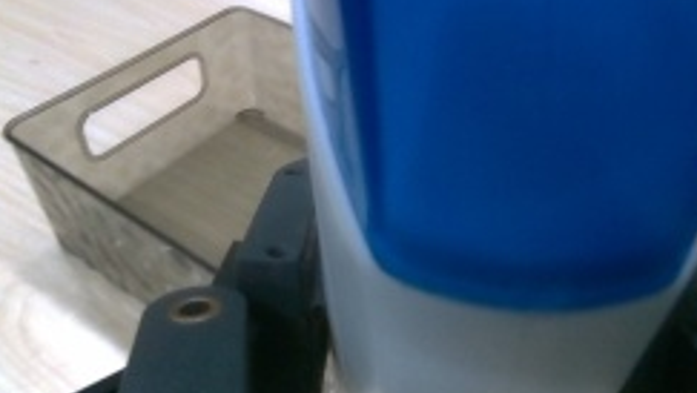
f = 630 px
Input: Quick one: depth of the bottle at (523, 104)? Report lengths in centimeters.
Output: around 4.7 centimeters
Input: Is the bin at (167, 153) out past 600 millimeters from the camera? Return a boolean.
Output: false
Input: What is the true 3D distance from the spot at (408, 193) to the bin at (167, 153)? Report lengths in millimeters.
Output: around 345 millimeters
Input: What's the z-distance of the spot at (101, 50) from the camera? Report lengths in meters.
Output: around 0.482 meters
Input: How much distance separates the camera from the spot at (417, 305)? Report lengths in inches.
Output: around 2.4 inches
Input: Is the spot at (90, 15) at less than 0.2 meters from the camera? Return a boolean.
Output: false
